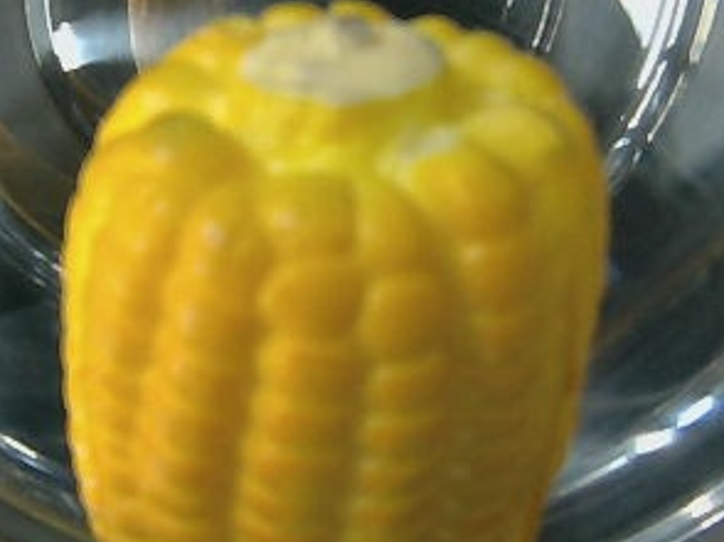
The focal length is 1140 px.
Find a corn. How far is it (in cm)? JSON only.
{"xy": [333, 237], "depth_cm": 9.2}
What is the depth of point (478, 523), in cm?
10.7
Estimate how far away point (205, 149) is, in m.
0.097
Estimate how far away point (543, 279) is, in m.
0.096
